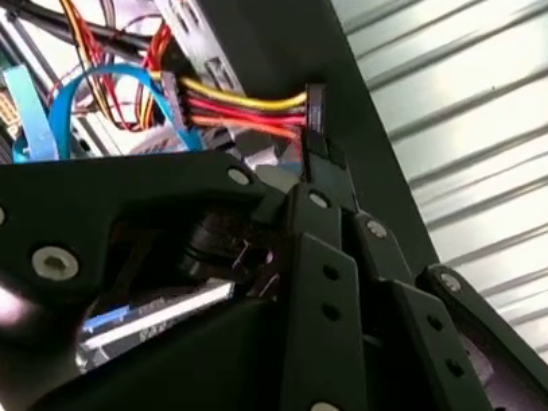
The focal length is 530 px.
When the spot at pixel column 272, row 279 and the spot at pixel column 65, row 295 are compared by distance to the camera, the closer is the spot at pixel column 65, row 295.
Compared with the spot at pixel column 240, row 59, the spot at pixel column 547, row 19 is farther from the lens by 159 millimetres.
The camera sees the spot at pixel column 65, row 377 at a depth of 73 millimetres.
